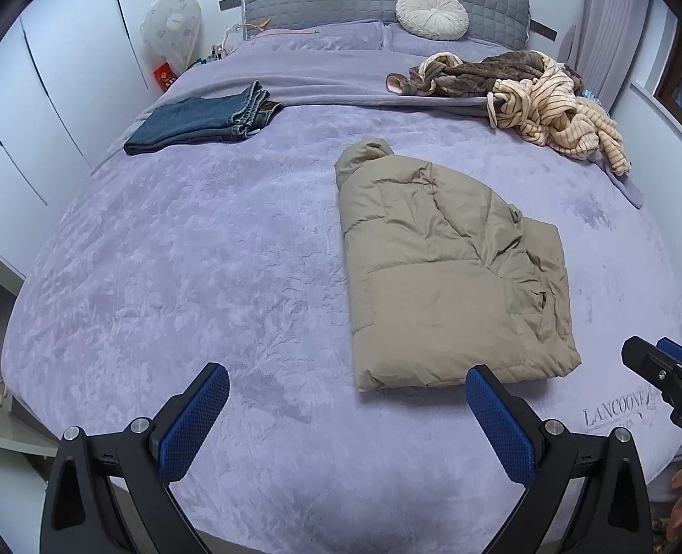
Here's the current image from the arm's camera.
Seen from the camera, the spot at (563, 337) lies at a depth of 10 in.
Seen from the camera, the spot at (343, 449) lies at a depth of 11 in.
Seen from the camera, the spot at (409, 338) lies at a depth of 10 in.
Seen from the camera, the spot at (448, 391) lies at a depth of 12 in.
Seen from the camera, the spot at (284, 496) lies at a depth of 10 in.
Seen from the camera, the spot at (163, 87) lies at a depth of 56 in.
